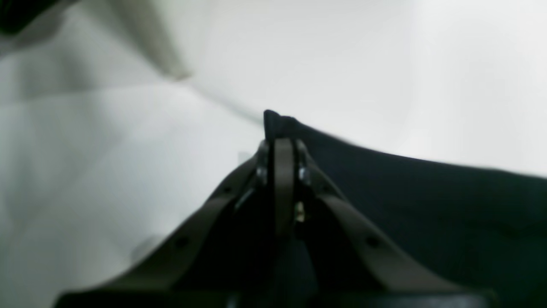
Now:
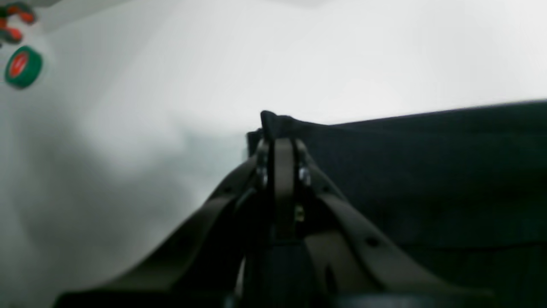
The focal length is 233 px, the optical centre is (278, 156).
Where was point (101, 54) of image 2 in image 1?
out of view
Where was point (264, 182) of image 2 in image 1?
on the gripper
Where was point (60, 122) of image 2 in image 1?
out of view
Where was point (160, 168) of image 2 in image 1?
out of view
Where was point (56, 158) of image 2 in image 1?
out of view
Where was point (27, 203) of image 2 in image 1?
out of view
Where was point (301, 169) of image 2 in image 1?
on the gripper
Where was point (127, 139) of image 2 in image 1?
out of view
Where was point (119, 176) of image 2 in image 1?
out of view
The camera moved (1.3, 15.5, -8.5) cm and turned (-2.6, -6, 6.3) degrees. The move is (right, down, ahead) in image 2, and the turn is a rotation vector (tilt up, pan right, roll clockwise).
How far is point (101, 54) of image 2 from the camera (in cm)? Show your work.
In image 1: out of view, so can't triangulate
Depth ~ 27.4 cm
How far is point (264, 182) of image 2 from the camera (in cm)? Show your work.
In image 1: it moves with the camera, so can't triangulate
Depth ~ 9.9 cm
